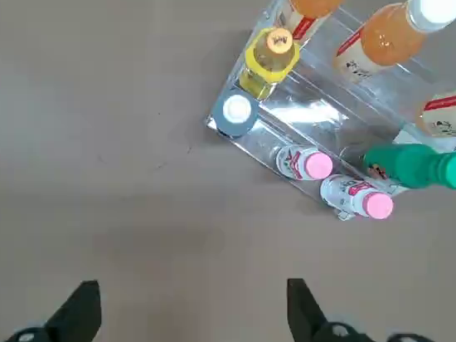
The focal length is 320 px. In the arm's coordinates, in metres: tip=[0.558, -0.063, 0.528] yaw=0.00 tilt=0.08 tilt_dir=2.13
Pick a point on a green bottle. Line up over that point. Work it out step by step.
Green bottle: pixel (413, 165)
Where the gripper would land: (221, 182)
Offset right in the picture ≈ 0.266 m
Offset up in the picture ≈ 0.044 m
Picture right, in the arm's axes = (cos(yaw), sin(yaw)) = (cos(0.00), sin(0.00)) = (1.000, 0.000)
Picture up, in the arm's axes = (-sin(yaw), cos(yaw)) = (0.000, 1.000)
Move = offset right × picture right + offset up × picture up = 0.266 × (1.000, 0.000) + 0.044 × (0.000, 1.000) = (0.266, 0.044) m
Target = tip + move = (0.558, -0.063) + (0.266, 0.044) = (0.824, -0.019) m
Length of the move = √(0.266² + 0.044²) = 0.270 m
Lined up to begin with (within 0.02 m)? 0.270 ≥ 0.02, so no
